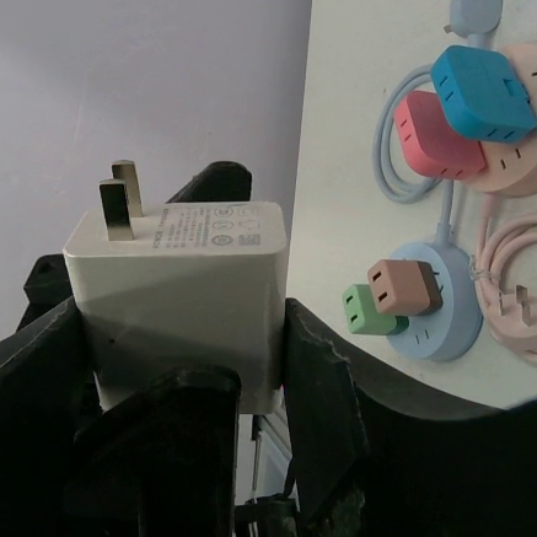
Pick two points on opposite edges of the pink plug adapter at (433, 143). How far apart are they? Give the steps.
Physical size ≈ 7.1 cm
Edge pixels: (399, 103), (464, 178)
Size in pixels = √((464 - 399)² + (178 - 103)²) = 99 px
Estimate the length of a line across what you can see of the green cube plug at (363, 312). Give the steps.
Physical size ≈ 5.2 cm
Edge pixels: (342, 294), (389, 334)
Size in pixels = √((389 - 342)² + (334 - 294)²) = 62 px
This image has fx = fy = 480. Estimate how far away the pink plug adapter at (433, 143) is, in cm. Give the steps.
Depth = focal length × physical size / size in pixels = 480 × 7.1 / 99 = 34.4 cm
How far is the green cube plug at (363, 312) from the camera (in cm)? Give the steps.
Depth = focal length × physical size / size in pixels = 480 × 5.2 / 62 = 40.3 cm
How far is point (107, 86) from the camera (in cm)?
70.2
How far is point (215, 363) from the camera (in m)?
0.13
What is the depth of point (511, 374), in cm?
34.2
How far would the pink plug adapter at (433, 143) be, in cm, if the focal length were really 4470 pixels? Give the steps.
Depth = focal length × physical size / size in pixels = 4470 × 7.1 / 99 = 320.6 cm
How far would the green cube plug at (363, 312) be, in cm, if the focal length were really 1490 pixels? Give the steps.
Depth = focal length × physical size / size in pixels = 1490 × 5.2 / 62 = 125.0 cm
